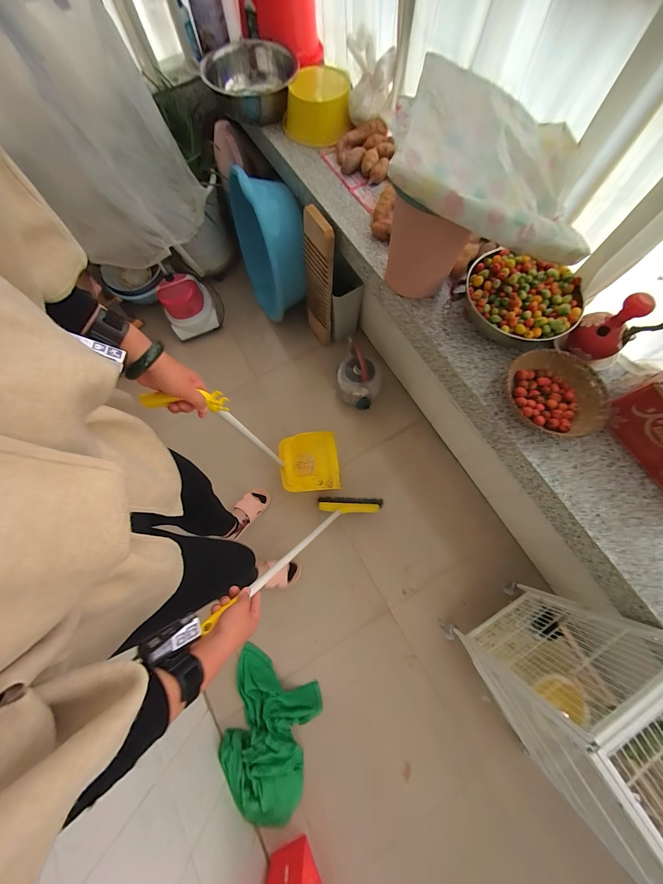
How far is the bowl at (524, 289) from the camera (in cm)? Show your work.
Edges: (466, 295), (581, 295)
Physical span ≈ 31.8 cm
Span in pixels = 581 - 466 = 115 px
Focal length ≈ 290 px
Depth = focal length × physical span / span in pixels = 290 × 31.8 / 115 = 80.2 cm
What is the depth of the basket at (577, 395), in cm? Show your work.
Edges: (506, 393), (607, 393)
Physical span ≈ 25.9 cm
Span in pixels = 607 - 506 = 101 px
Depth = focal length × physical span / span in pixels = 290 × 25.9 / 101 = 74.4 cm
